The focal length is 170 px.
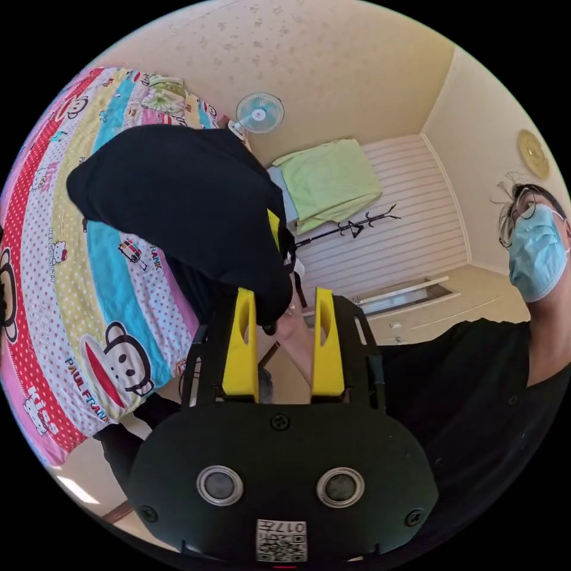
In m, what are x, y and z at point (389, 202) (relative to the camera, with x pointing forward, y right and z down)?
(1.891, 1.402, -1.223)

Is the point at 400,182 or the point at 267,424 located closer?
the point at 267,424

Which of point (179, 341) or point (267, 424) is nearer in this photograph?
point (267, 424)

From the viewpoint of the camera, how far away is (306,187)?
1812 mm

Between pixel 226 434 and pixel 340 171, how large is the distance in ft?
7.604

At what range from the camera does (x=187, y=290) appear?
453 mm

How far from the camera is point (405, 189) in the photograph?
69.49 inches

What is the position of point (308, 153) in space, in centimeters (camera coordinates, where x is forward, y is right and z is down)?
(166.7, 24.7, -169.8)

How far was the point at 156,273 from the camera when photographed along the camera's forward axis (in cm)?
41.6

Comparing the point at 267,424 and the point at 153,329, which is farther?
the point at 153,329

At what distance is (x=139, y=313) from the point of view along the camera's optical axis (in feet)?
1.125

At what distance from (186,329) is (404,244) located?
261.6 centimetres

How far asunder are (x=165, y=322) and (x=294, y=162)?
218.7cm

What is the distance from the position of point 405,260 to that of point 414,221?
58.1 centimetres

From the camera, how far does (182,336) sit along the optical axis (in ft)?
1.430

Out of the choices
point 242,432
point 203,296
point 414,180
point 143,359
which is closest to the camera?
point 242,432

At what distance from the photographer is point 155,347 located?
353 mm

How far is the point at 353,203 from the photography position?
179.2 cm

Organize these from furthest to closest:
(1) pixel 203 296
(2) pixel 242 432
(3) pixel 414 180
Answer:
1. (3) pixel 414 180
2. (1) pixel 203 296
3. (2) pixel 242 432

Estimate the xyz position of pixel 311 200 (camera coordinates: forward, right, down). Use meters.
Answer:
(1.858, 0.285, -1.100)

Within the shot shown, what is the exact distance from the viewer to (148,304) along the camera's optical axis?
37.4 centimetres

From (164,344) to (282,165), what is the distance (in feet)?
7.373
